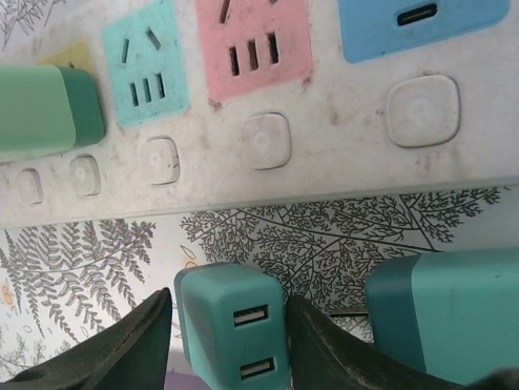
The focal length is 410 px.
(1) hey, in this photo is the teal plug on the left or right side of the white power strip?
a) right
b) left
Solution: b) left
(2) If the robot picked up the teal plug and carried it over to the white power strip, would it move up or down in the image?
a) down
b) up
Solution: b) up
